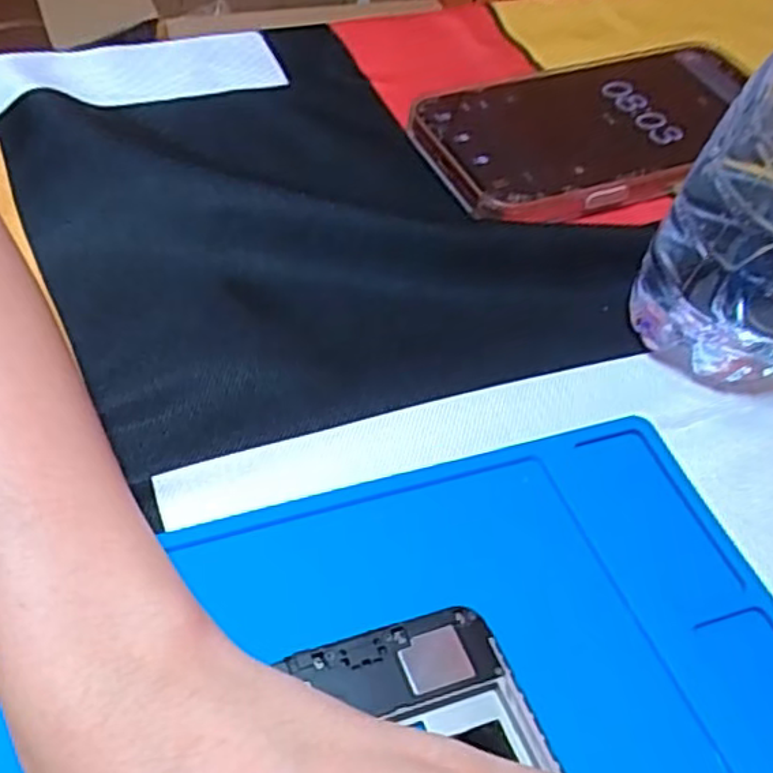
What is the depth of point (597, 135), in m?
0.336
